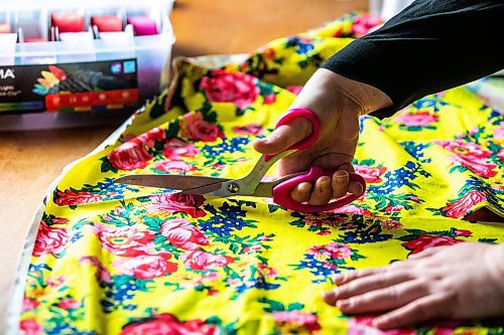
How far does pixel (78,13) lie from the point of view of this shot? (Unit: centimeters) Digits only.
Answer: 127.1
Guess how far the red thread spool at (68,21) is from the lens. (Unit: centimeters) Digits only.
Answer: 125.5
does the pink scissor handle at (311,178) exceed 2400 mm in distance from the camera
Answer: no
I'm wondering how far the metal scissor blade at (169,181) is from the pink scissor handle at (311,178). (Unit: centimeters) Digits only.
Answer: 12.2
